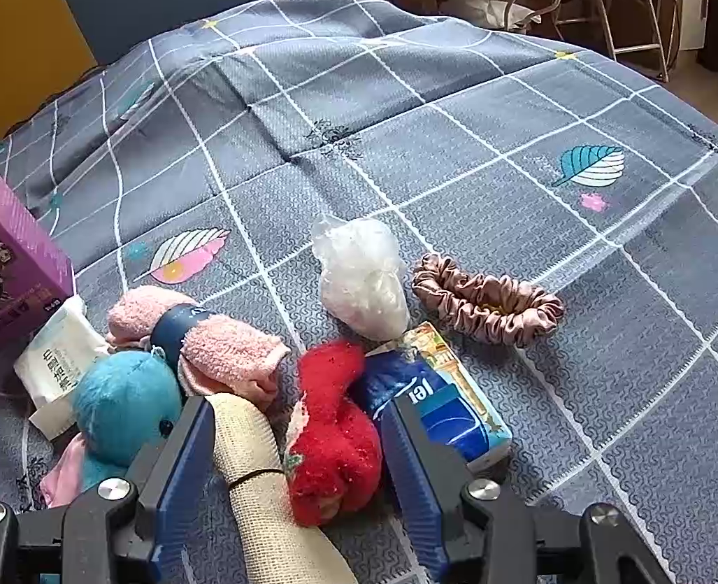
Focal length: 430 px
Prompt: What's the camera depth reading for the beige rolled cloth at <279, 510>? Answer in centimetres. Just the number.
Response: 15.4

Prompt: Work out how far point <46, 419> is from the camera's viewpoint. Answer in centimetres. Just the number.
Response: 21.3

Prompt: i need the depth for point <377, 277>
Answer in centimetres. Just the number.
Response: 19.7

Prompt: Along the viewing direction, how far away is the blue plush doll at <124, 411>? Answer in centimetres. Just the number.
Response: 16.6

Prompt: I wonder if point <408, 166> is further away from the camera than point <439, 26>. Answer yes or no.
Response: No.

Prompt: I need to know: is the pink scrunchie at <486, 299> over 16 cm from the camera? Answer yes or no.
Response: Yes.

